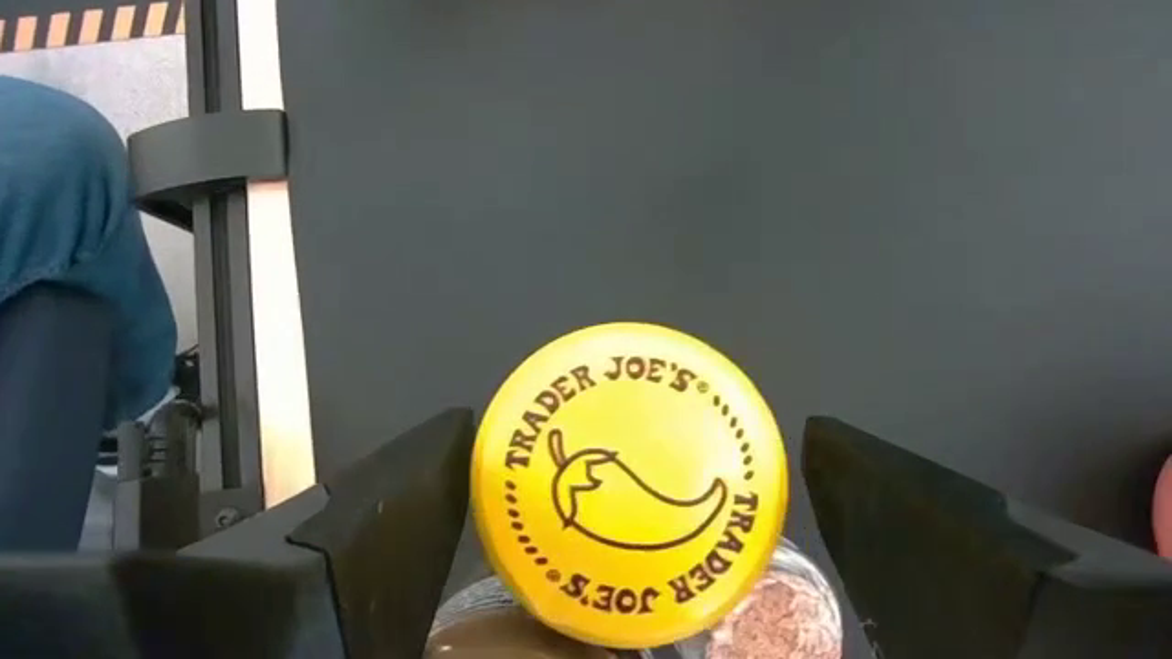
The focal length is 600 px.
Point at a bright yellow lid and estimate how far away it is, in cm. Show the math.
Position in the image: (632, 486)
Endpoints: (514, 370), (743, 599)
Apparent size = √((743 − 514)² + (599 − 370)²) = 324 px
Actual size ≈ 4.7 cm
Distance = focal length × actual size ÷ apparent size = 600 × 4.7 ÷ 324 = 8.7 cm
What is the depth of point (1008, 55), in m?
0.21
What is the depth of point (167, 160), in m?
0.20
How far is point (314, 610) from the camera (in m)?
0.06
